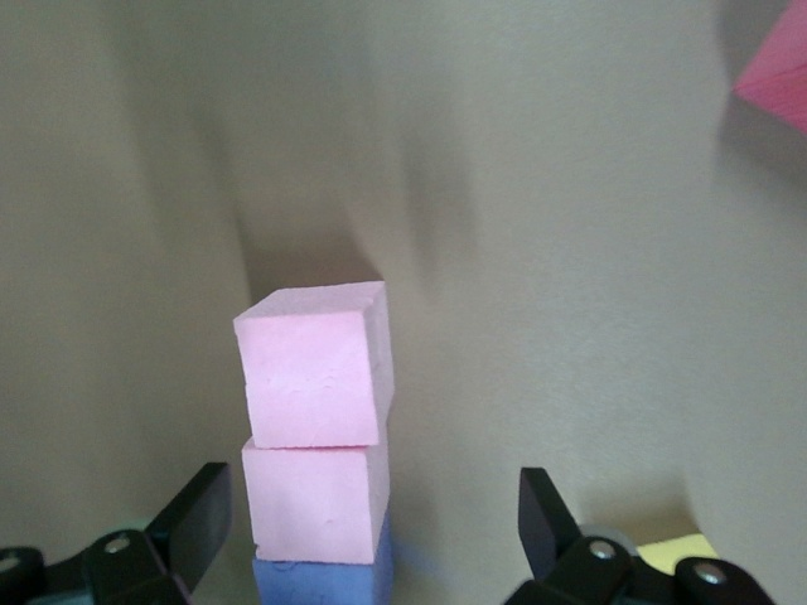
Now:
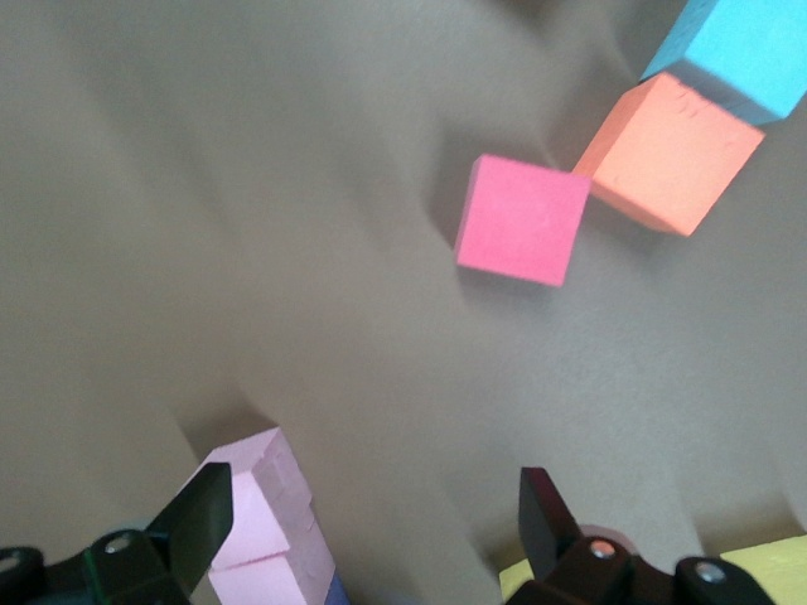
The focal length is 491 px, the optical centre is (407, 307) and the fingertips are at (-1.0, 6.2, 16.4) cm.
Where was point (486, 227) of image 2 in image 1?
out of view
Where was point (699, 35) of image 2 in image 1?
out of view
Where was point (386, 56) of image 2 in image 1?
out of view
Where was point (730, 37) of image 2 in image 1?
out of view
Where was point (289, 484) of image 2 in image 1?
[384, 360]
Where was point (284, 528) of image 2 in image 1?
[376, 413]
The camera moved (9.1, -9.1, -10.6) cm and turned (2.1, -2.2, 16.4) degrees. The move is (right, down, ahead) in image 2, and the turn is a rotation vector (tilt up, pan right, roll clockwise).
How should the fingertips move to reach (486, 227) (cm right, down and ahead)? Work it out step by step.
Same point in image 1: out of view, so can't triangulate
Depth ≈ 26.2 cm
Right of the camera = (x - centre x) · depth / focal length = (486 - 407) · 26.2 / 491 = 4.2 cm
Down from the camera = (y - centre y) · depth / focal length = (227 - 307) · 26.2 / 491 = -4.3 cm
Offset = (right, down, depth) - fingertips = (4.2, -4.3, 26.2) - (-1.0, 6.2, 16.4) = (5.2, -10.5, 9.8) cm
Between the fingers? no
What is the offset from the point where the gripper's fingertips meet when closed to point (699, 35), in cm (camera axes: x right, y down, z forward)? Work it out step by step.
Same point in image 1: out of view, so can't triangulate
Depth ≈ 23.6 cm
Right of the camera ≈ 14.2 cm
Down from the camera ≈ -13.3 cm
Offset = (right, down, depth) - fingertips = (14.2, -13.3, 23.6) - (-1.0, 6.2, 16.4) = (15.2, -19.5, 7.2) cm
Between the fingers? no
